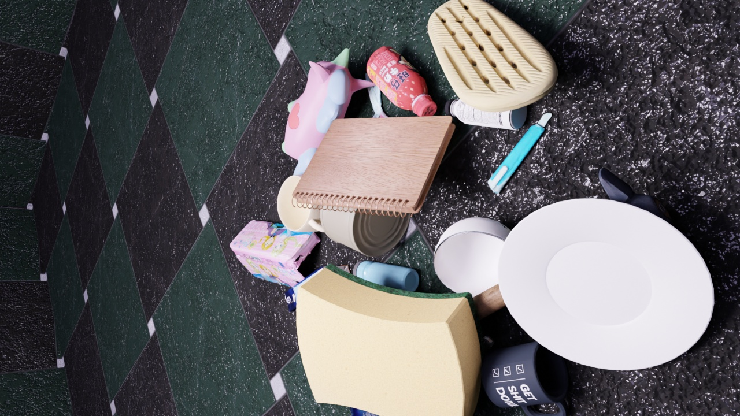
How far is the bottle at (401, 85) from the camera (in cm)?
80.8
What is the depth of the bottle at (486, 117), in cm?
71.5
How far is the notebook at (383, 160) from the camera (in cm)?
76.7
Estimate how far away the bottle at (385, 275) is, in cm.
85.6
